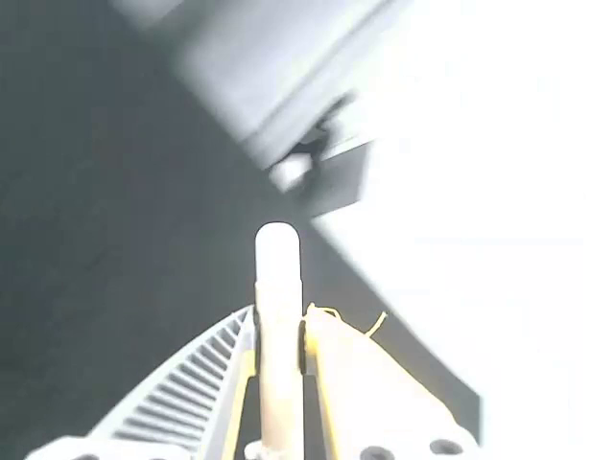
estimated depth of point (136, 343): 0.28 metres
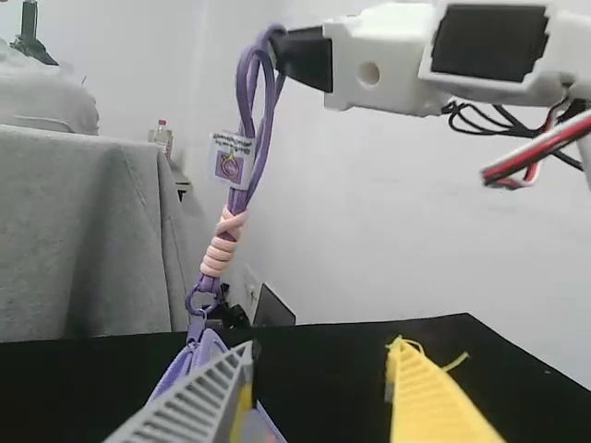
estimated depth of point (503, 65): 0.15 metres
